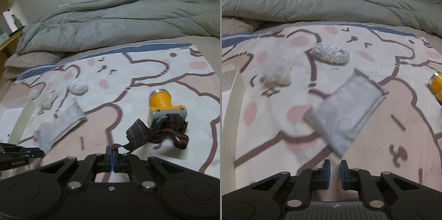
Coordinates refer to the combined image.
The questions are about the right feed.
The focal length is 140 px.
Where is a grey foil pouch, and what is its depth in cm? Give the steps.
Location: (347, 108)
Endpoints: (327, 97), (364, 123)
Size in pixels = √((364 - 327)² + (123 - 97)²) = 45 px
Actual size ≈ 7.4 cm
Distance from the camera = focal length × actual size / size in pixels = 140 × 7.4 / 45 = 23.0 cm
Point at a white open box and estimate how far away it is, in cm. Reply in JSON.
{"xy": [231, 113], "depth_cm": 17.3}
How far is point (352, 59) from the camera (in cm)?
29.4
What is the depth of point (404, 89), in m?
0.261
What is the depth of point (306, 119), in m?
0.206
